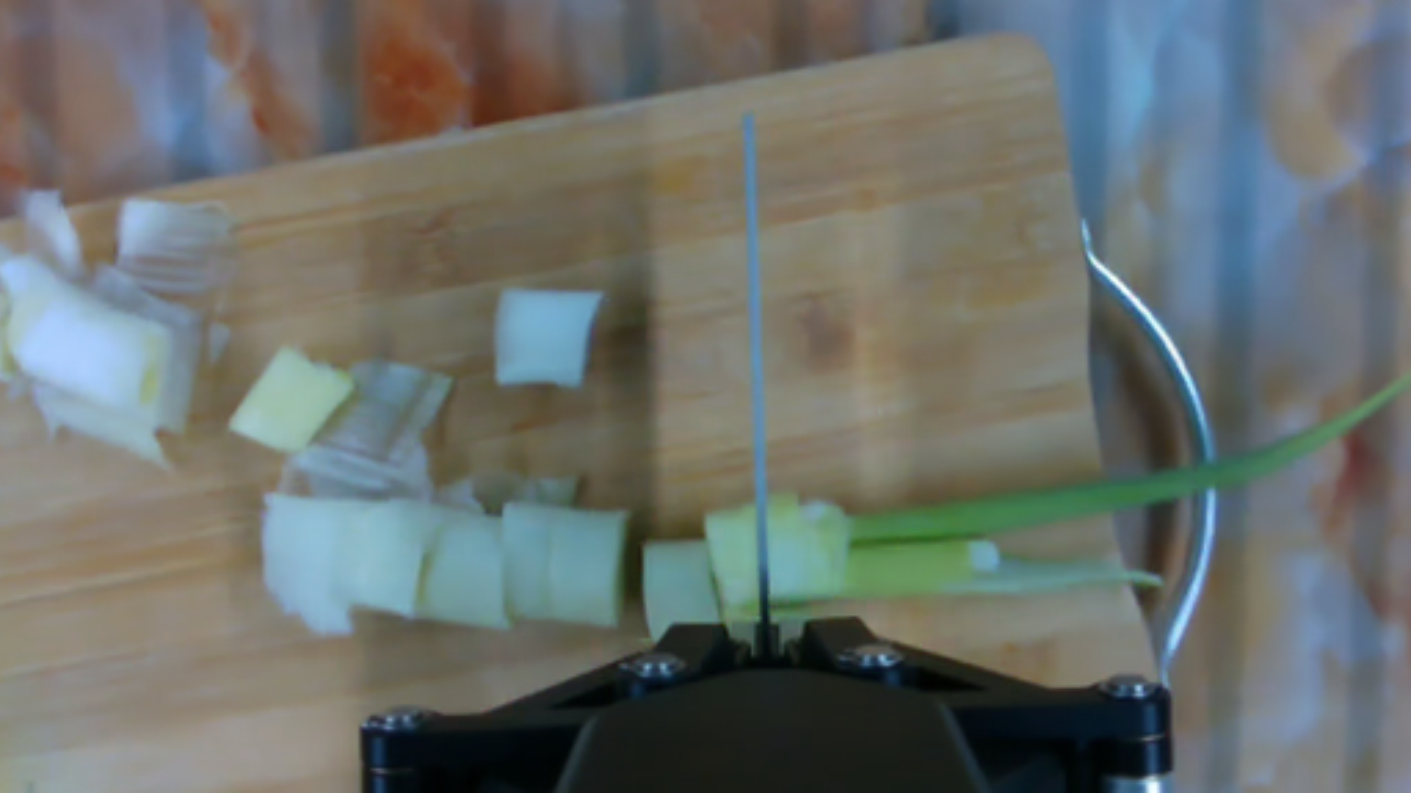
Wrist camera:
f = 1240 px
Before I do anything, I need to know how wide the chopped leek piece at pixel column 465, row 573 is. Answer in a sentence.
The width of the chopped leek piece at pixel column 465, row 573 is 21 millimeters.

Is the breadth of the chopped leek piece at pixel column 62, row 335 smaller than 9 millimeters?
Nope

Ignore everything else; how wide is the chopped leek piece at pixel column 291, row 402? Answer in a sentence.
The chopped leek piece at pixel column 291, row 402 has a width of 19 millimeters.

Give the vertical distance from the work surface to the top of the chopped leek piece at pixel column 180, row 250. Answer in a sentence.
The top of the chopped leek piece at pixel column 180, row 250 is 20 millimeters above the work surface.

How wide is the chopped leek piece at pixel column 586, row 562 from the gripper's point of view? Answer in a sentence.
To fit around the chopped leek piece at pixel column 586, row 562, the fingers should spread 19 millimeters.

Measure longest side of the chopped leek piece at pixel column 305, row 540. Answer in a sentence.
Taking its longest dimension, the chopped leek piece at pixel column 305, row 540 measures about 31 millimeters.

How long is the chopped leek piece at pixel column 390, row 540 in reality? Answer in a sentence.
Judging from the image, the chopped leek piece at pixel column 390, row 540 is about 27 millimeters long.

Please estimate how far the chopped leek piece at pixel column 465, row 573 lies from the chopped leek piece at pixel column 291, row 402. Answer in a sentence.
The straight-line distance between the chopped leek piece at pixel column 465, row 573 and the chopped leek piece at pixel column 291, row 402 is 62 millimeters.

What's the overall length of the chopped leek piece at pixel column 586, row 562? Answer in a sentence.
Measured end to end, the chopped leek piece at pixel column 586, row 562 is approximately 29 millimeters.

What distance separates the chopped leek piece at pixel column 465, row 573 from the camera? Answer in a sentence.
Along the camera's viewing axis, the chopped leek piece at pixel column 465, row 573 is 315 millimeters out.

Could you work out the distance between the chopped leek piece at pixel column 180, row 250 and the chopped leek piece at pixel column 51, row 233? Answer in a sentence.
From the chopped leek piece at pixel column 180, row 250 to the chopped leek piece at pixel column 51, row 233 it is 30 millimeters.

